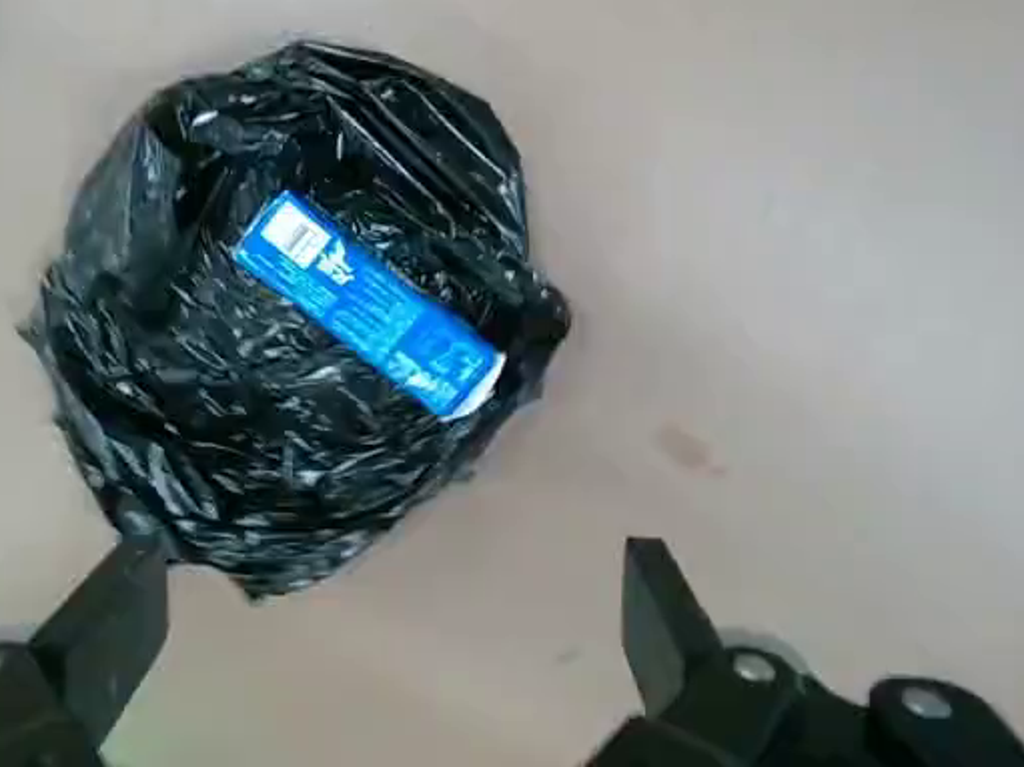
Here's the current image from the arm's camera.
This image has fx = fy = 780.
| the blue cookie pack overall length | 188 millimetres |
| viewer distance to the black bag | 563 millimetres |
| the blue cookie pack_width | 56 millimetres |
